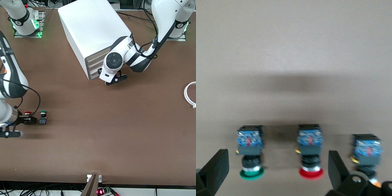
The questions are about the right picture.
Q1. Would a 220 mm advance of the TCP along its approach vector fall short of the green button at pixel x=251, y=153? Return a boolean.
A1. False

Q2. right of the claw: the green button at pixel x=251, y=153? Return a boolean.
A2. False

